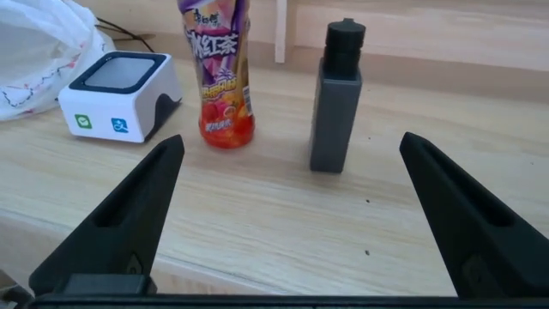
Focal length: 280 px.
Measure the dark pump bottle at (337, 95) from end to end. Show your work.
Real size ≈ 14.3 cm
Edges: (327, 172), (348, 19)
Size in pixels = sqrt((348 - 327)^2 + (172 - 19)^2) = 154 px
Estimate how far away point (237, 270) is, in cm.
21.8
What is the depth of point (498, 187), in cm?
28.2
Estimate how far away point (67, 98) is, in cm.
30.8
